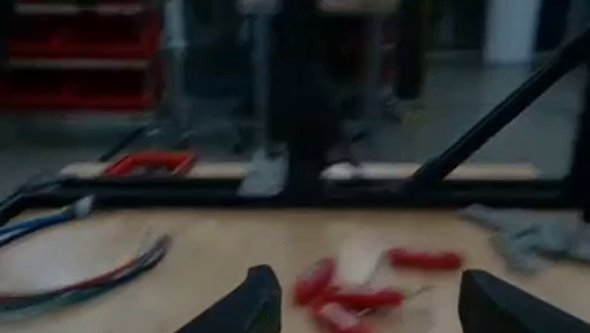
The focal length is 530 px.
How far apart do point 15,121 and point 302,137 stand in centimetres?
372.0

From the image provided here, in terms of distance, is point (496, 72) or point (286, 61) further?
point (496, 72)

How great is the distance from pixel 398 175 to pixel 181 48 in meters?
3.07

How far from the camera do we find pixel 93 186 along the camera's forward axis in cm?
72.0

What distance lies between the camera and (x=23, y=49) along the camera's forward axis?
3.44m

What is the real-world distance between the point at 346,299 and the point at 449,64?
5274 millimetres

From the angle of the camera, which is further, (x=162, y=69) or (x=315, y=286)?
(x=162, y=69)

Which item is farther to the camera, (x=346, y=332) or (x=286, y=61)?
(x=286, y=61)

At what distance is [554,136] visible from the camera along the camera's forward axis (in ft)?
11.55

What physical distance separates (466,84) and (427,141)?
6.326 ft

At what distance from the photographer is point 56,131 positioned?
3.96 meters

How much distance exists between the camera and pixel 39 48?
3438 millimetres

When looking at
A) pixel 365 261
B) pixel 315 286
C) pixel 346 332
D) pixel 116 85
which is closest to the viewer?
pixel 346 332

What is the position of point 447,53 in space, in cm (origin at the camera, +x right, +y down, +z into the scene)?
(151.7, -112.0, 523.2)

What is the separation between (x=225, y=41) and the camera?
139.30 inches

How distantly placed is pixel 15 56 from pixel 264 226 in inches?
133.88

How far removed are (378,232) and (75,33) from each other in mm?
3303

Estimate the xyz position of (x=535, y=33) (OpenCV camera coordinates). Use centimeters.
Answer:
(234.9, -129.6, 509.3)

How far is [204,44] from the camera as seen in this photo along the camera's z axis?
11.655 feet

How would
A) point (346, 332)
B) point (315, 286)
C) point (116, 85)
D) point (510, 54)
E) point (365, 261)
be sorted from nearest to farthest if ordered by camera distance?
1. point (346, 332)
2. point (315, 286)
3. point (365, 261)
4. point (116, 85)
5. point (510, 54)

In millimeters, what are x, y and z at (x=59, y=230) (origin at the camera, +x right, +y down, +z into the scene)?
(-273, 76, 624)

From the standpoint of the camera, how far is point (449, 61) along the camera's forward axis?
5.34m

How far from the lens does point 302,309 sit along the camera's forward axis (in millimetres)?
461
